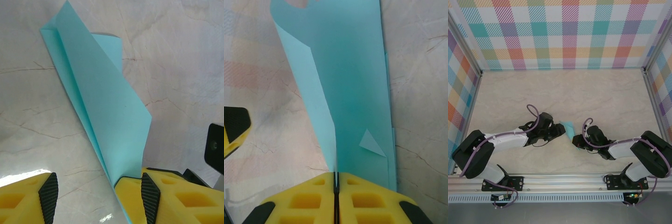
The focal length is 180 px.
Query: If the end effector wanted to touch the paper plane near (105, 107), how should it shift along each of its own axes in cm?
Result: It needs 0.5 centimeters to the right, 1.7 centimeters up and 5.4 centimeters forward.
